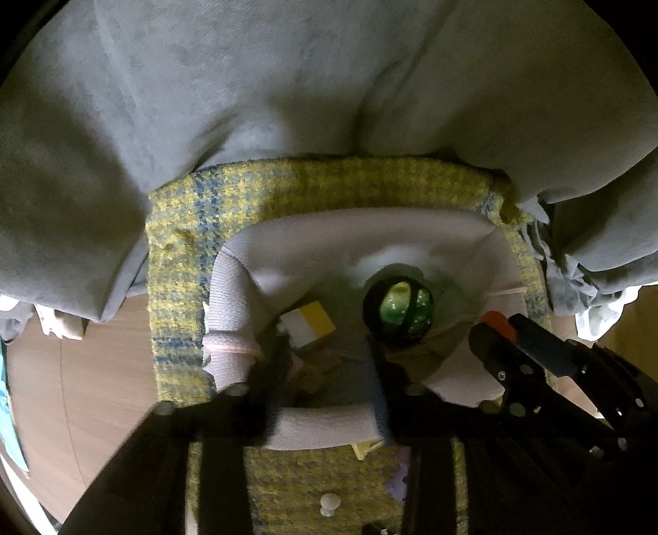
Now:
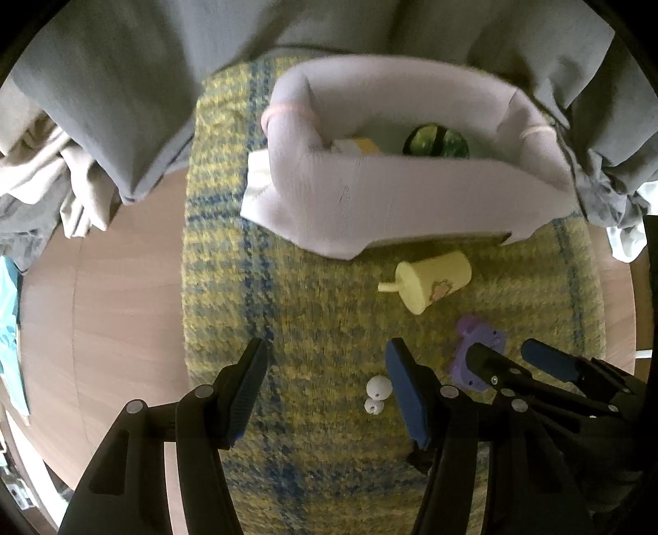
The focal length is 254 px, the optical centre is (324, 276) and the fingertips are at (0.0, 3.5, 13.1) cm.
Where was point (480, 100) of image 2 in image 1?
[446, 244]
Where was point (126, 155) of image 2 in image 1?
[84, 299]
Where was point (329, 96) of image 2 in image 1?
[270, 287]
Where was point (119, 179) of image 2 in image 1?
[84, 314]
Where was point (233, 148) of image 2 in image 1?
[187, 287]
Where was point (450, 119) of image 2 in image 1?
[411, 262]
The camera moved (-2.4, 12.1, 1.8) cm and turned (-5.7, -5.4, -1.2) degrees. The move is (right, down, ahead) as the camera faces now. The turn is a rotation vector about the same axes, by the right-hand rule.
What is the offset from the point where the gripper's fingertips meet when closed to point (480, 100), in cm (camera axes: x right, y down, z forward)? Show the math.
In image 1: (446, 244)
Lens distortion: too large to triangulate
Depth by eye ~ 15.7 cm
Right of the camera ~ 14.3 cm
Down from the camera ~ -16.2 cm
Offset = (right, down, depth) - fingertips = (14.3, -16.2, 15.7) - (0.0, 3.5, 13.1) = (14.3, -19.7, 2.6) cm
Between the fingers? no
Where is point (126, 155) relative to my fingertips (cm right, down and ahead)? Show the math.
In image 1: (84, 299)
Lens distortion: too large to triangulate
Depth by eye ~ 18.1 cm
Right of the camera ~ -20.8 cm
Down from the camera ~ -12.7 cm
Offset = (right, down, depth) - fingertips = (-20.8, -12.7, 18.1) - (0.0, 3.5, 13.1) = (-20.8, -16.2, 5.0) cm
Between the fingers? no
